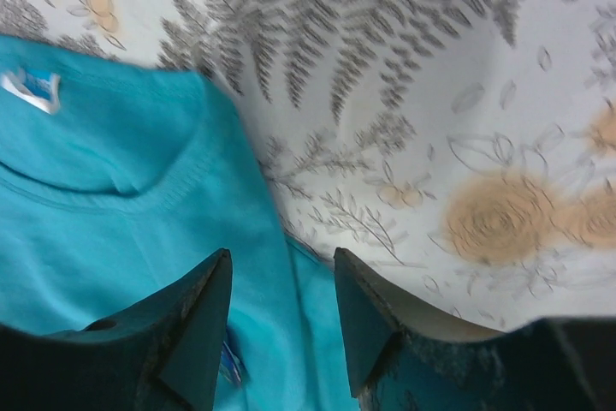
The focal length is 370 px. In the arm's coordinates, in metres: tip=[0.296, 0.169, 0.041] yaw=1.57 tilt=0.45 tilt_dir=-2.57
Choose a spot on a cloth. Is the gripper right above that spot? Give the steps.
Cloth: pixel (79, 201)
Where the gripper would land: (302, 211)
Gap right in the picture ≈ -0.129 m
Gap up in the picture ≈ -0.008 m (measured parallel to the ground, though from here the point appears above the landing spot)
Picture right, in the arm's axes = (cos(yaw), sin(yaw)) = (cos(1.57), sin(1.57)) = (0.001, 1.000)
Picture up, in the arm's axes = (-sin(yaw), cos(yaw)) = (-1.000, 0.001)
Move = gap right × picture right + gap up × picture up = -0.129 × (0.001, 1.000) + (-0.008) × (-1.000, 0.001) = (0.008, -0.129) m
Goal = tip + move = (0.296, 0.169) + (0.008, -0.129) = (0.304, 0.040) m
Length of the move = √(0.008² + (-0.129)²) = 0.129 m
Lined up (within 0.02 m)? 0.129 ≥ 0.02, so no
